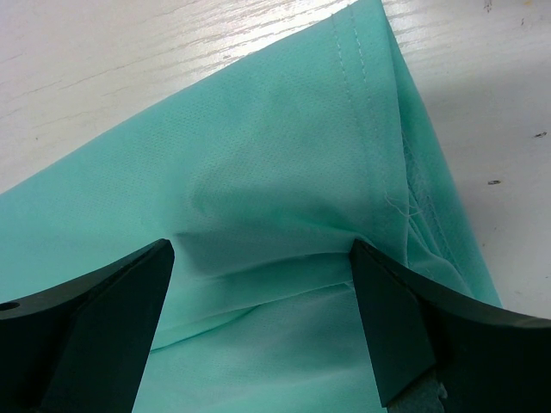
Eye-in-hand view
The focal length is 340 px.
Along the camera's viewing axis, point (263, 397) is 18.9 centimeters out.
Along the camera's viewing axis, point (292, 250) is 15.2 centimeters out.
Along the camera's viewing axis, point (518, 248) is 13.7 centimeters out.
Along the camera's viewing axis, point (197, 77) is 14.4 centimeters out.
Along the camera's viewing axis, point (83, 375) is 8.2 centimeters out.
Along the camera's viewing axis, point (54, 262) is 19.5 centimeters out.
